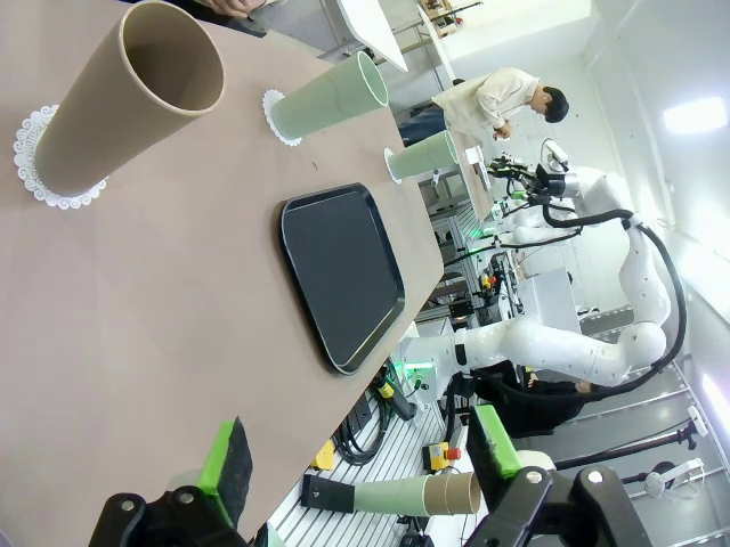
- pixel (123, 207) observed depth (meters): 0.323
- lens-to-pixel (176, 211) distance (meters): 0.379
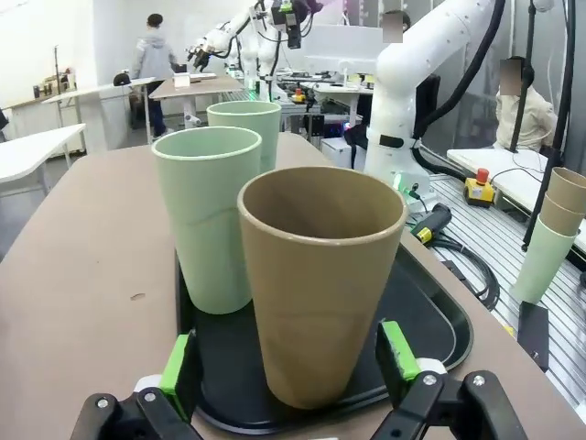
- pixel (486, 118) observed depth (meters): 3.019
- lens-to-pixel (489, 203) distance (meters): 0.842
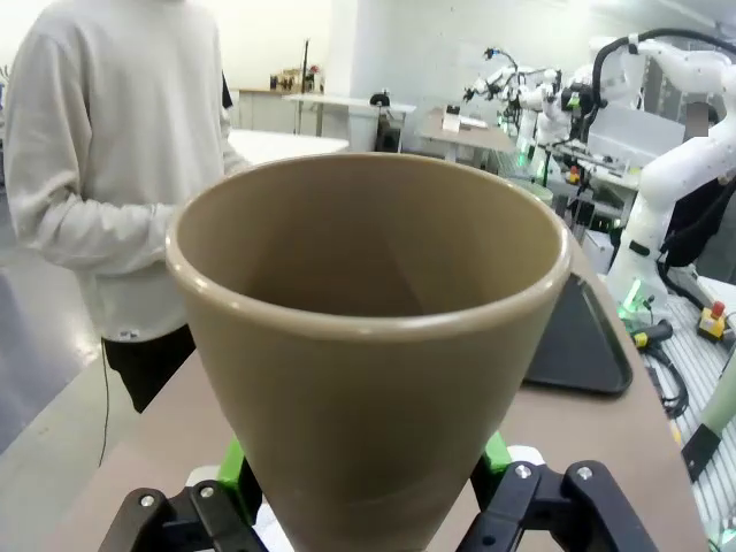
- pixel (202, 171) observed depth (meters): 0.620
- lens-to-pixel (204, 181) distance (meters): 0.625
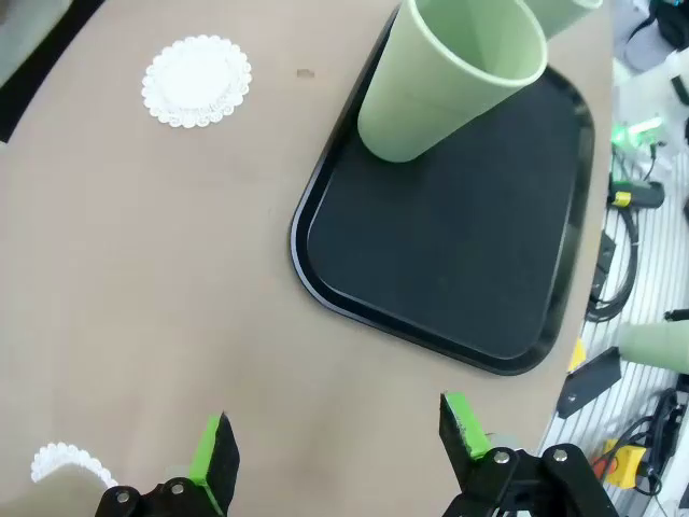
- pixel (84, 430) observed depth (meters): 0.247
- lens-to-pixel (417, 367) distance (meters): 0.309
